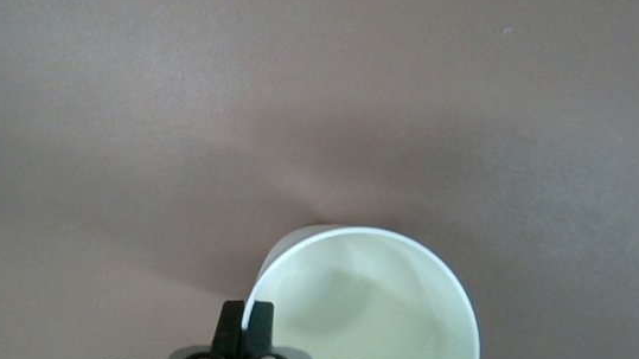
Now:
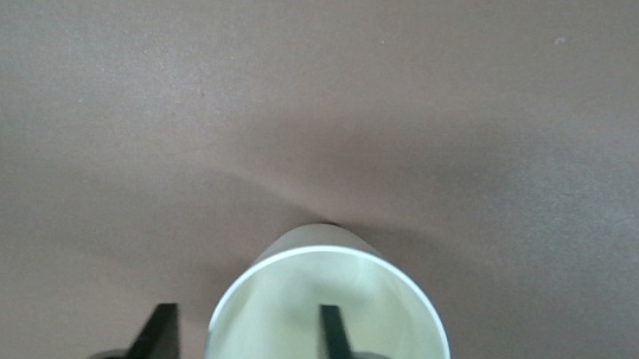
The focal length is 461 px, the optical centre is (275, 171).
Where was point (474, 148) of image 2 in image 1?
[430, 128]
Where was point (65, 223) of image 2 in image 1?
[57, 196]
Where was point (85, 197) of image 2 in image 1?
[75, 172]
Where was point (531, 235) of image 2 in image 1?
[481, 207]
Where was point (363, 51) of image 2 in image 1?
[330, 39]
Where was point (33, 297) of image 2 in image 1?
[27, 266]
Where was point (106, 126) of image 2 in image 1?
[94, 107]
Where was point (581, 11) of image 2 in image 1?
[526, 4]
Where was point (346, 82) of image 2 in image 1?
[314, 67]
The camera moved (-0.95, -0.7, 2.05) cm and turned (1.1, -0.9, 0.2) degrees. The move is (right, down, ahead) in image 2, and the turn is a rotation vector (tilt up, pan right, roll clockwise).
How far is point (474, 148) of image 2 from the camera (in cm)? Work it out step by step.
Same point in image 1: (430, 128)
Lens distortion: small
Corrected for the turn = (430, 128) rotated by (-1.1, 0.9, -0.2) degrees = (438, 136)
Parallax in x = 438 − 474 = -36 px
Pixels from centre = 438 − 275 = 163 px
Depth = (focal length × move right − pixels from centre × move ahead) / parallax = (461 × (-0.95) − 163 × 2.05) / (-36) = (-437.95 − 334.15) / (-36) = -772.1 / (-36) = 21.4 cm
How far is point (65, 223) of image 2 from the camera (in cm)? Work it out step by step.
Same point in image 1: (57, 196)
Lens distortion: small
Corrected for the turn = (57, 196) rotated by (-1.1, 0.9, -0.2) degrees = (66, 205)
Parallax in y = 205 − 223 = -18 px
Pixels from centre = 205 − 171 = 34 px
Depth = (focal length × move down − pixels from centre × move ahead) / parallax = (461 × (-0.7) − 34 × 2.05) / (-18) = (-322.7 − 69.7) / (-18) = -392.4 / (-18) = 21.8 cm
